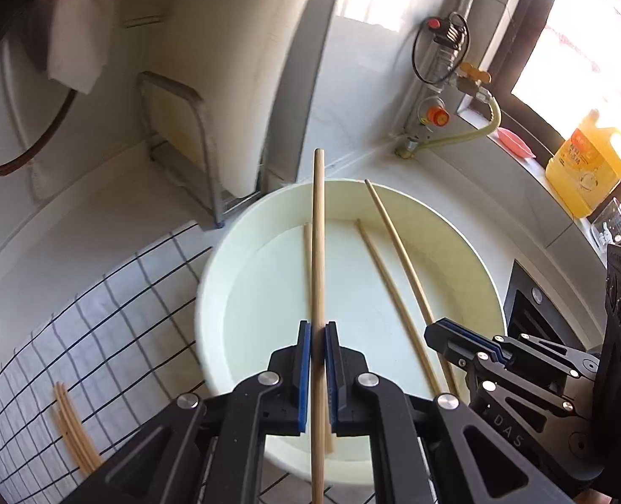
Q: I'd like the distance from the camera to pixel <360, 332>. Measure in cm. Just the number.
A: 23.7
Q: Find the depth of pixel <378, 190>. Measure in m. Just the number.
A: 0.281
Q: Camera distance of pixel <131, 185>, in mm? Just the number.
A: 328
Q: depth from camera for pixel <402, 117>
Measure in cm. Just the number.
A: 43.2
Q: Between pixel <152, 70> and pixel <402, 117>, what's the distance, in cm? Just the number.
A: 43.4
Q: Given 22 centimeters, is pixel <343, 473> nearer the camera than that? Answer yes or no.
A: Yes.
